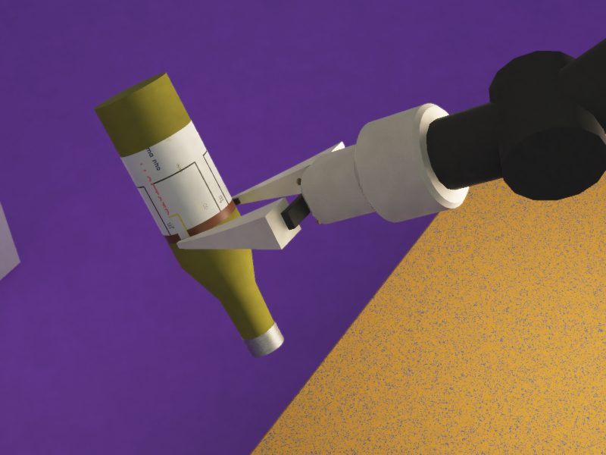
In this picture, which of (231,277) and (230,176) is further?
(230,176)

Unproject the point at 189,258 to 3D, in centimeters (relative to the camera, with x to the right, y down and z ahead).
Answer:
(-8.6, 2.3, 73.6)

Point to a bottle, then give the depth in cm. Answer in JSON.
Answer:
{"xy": [187, 199], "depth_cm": 71.9}

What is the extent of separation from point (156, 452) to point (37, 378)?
0.279 metres

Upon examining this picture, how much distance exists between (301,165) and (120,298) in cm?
125.6

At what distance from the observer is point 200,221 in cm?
72.4

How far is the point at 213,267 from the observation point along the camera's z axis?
737 mm

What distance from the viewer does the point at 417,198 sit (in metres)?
0.614

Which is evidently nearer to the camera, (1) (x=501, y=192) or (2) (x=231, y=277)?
(2) (x=231, y=277)

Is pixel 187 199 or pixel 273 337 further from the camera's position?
pixel 273 337

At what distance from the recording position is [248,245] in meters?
0.668

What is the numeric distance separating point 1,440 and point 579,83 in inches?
56.24

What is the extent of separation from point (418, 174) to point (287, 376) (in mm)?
1251

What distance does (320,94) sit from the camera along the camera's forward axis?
2.328 metres

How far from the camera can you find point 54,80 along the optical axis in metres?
2.352

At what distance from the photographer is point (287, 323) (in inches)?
74.40

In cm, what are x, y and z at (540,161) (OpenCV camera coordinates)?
(13.7, -3.8, 56.3)

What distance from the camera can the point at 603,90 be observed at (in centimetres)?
55.3
